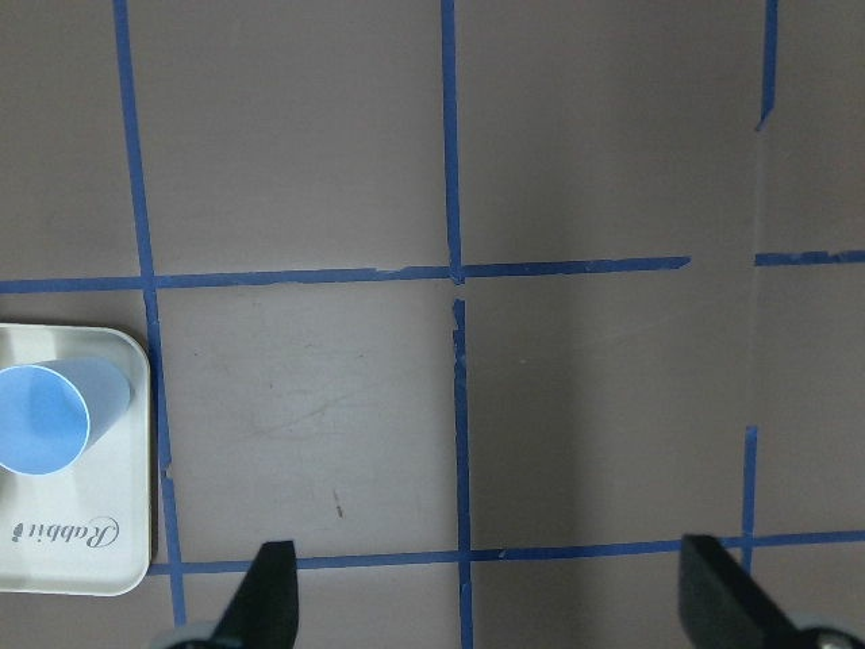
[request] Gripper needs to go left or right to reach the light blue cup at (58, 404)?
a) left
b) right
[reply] a
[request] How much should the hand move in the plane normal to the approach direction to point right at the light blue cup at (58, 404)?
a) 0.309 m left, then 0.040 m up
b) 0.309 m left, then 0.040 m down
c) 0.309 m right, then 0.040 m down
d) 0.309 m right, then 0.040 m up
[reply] b
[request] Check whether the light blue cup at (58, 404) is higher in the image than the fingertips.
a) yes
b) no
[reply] a
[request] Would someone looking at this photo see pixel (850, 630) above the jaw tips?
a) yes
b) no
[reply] b
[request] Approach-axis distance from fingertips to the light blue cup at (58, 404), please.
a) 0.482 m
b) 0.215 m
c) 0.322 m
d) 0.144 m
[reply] c
